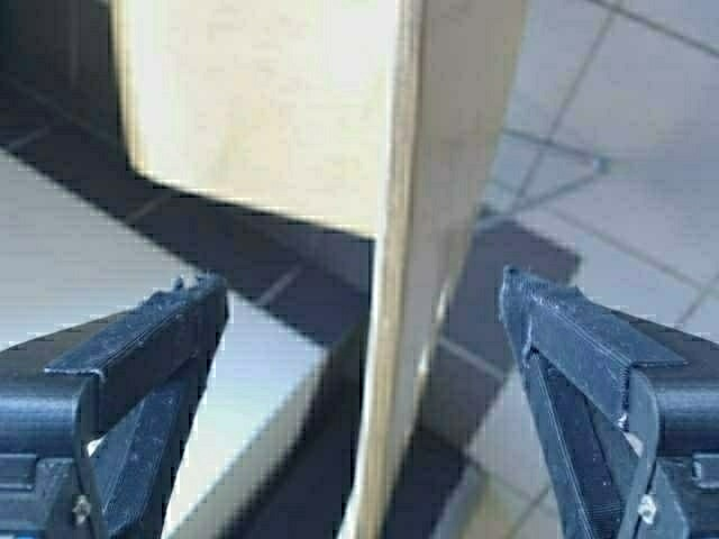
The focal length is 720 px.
1. Measured from the camera, is point <172, 226> farther than point <218, 493>?
Yep.
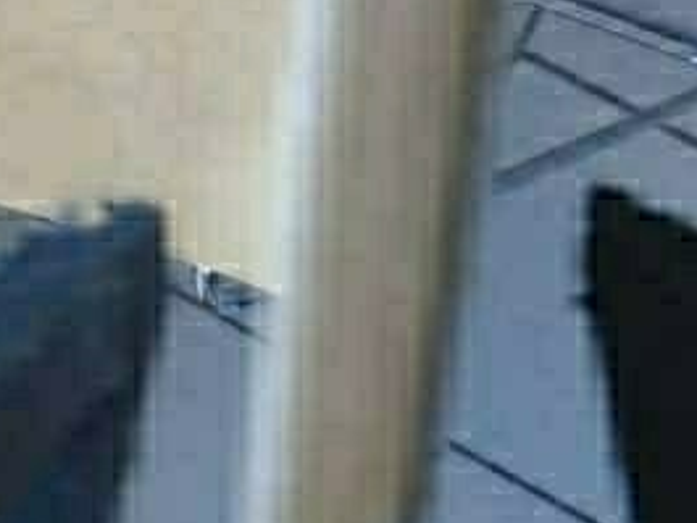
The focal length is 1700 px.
2. Measured from the camera, is point <537, 119> farther than point <182, 45>?
Yep.
